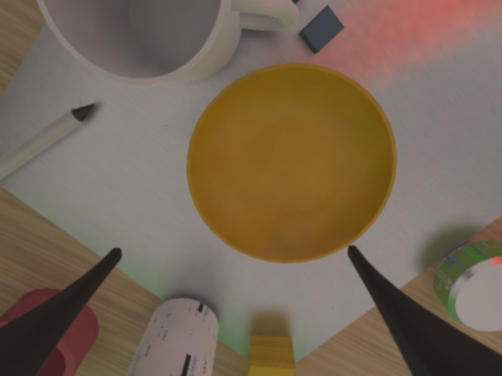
Distance of the marker from the gripper fingertips?
(A) 0.139 m
(B) 0.214 m
Answer: B
If we only count the gripper's forward direction, how far is the bowl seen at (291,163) from the fingertips?
(A) 0.076 m
(B) 0.135 m
Answer: B
So how far away from us is the block seen at (321,29) in this picture?
(A) 0.381 m
(B) 0.219 m
Answer: B
to point at point (480,283) how must the gripper move in left right and up down
(A) left 0.211 m, then up 0.092 m
(B) right 0.211 m, then up 0.092 m
(C) right 0.211 m, then down 0.092 m
(D) left 0.211 m, then down 0.092 m
Answer: C
Relative to the gripper, how far over to the left or right is the can seen at (473,285)?
(A) right 0.205 m
(B) left 0.205 m
Answer: A
Advance the TCP 0.05 m along its approach direction: would it remain short of the can seen at (473,285)?
(A) No
(B) Yes
Answer: B
